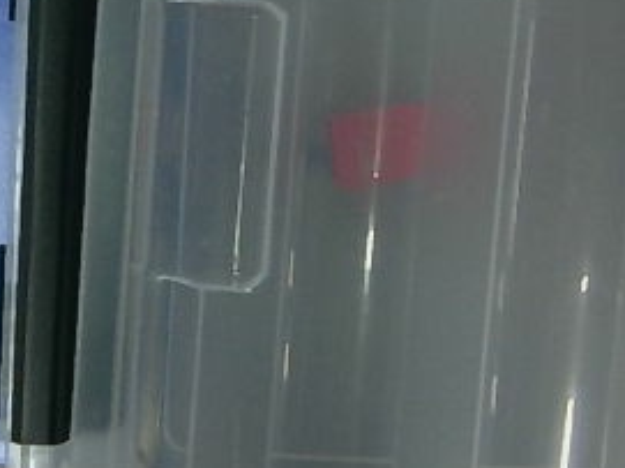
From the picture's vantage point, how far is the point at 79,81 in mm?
296

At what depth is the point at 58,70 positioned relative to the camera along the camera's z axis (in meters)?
0.29

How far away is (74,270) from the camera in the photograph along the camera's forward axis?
1.004 feet

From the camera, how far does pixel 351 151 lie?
1.096 feet

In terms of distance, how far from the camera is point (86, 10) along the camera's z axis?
293 millimetres

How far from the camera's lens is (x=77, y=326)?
310 mm

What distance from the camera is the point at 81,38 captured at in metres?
0.29
